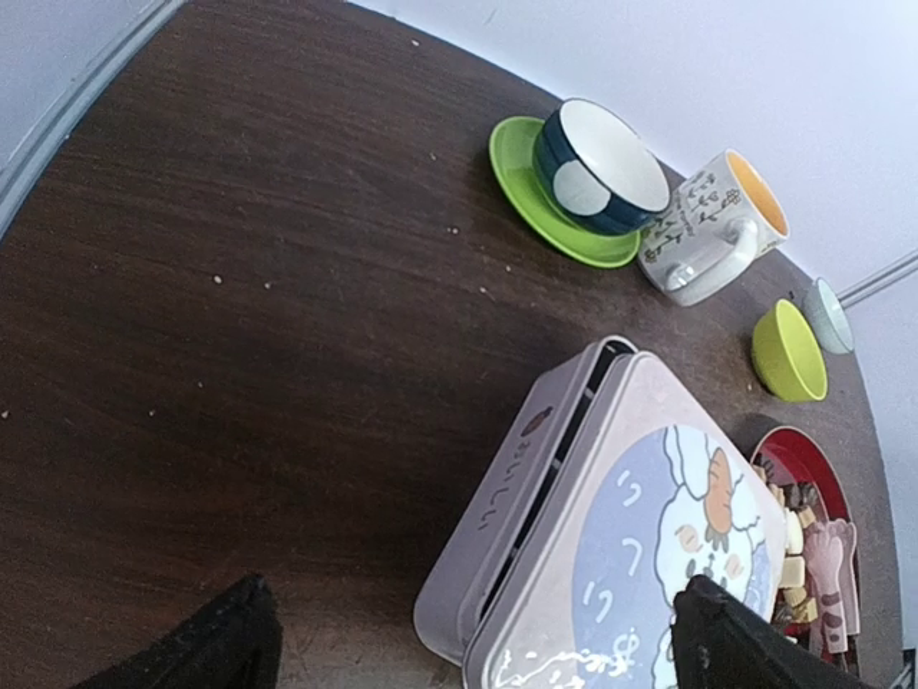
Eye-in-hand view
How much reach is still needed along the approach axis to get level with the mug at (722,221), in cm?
27.7
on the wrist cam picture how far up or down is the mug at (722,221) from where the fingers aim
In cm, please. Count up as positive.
4.8
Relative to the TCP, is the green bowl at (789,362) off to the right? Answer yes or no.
Yes
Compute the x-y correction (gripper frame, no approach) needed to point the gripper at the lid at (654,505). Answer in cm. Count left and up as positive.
(-7.9, -5.4)
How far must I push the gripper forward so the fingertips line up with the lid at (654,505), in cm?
9.1
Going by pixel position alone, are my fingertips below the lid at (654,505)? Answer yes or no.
Yes
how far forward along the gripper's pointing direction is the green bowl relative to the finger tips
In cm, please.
29.8
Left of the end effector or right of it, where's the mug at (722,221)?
right
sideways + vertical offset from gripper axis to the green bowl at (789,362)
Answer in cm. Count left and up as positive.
(-30.0, -7.9)
